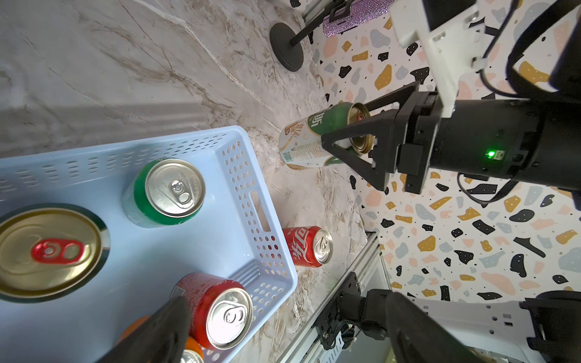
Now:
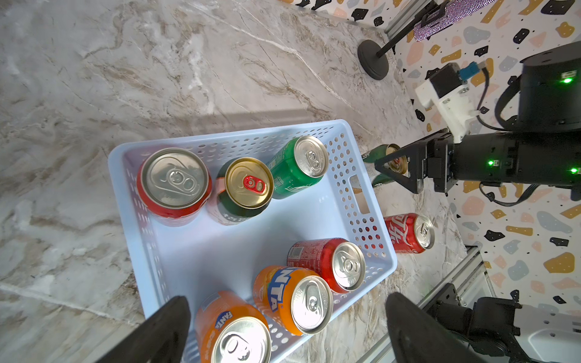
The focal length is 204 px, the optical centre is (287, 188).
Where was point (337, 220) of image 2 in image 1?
[240, 236]
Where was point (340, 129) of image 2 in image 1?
[236, 136]
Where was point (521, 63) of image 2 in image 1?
[410, 73]
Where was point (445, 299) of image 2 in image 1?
[347, 288]
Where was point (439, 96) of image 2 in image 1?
moved
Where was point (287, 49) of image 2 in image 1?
[170, 17]
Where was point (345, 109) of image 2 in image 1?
[253, 105]
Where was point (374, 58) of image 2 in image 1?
[287, 46]
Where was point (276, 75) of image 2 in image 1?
[151, 53]
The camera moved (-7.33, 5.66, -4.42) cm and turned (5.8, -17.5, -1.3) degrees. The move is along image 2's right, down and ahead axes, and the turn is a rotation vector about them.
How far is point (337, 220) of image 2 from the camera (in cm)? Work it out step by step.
Match in image 1: (240, 236)
Lens distortion: small
Corrected for the turn = (240, 236) rotated by (-5.8, 17.5, 1.3) degrees = (301, 257)
Shift in y = 257 − 220 = 37 px
Pixels from centre = 257 − 188 = 69 px
Depth = (focal length × move down − pixels from centre × move ahead) / shift = (204 × 5.66 − 69 × (-4.42)) / 37 = (1154.64 − (-304.98)) / 37 = 1459.62 / 37 = 39.4 cm
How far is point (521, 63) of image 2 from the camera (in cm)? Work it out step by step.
Match in image 1: (410, 73)
Lens distortion: small, but non-square pixels can throw off triangulation
Depth by eye ≈ 50.1 cm
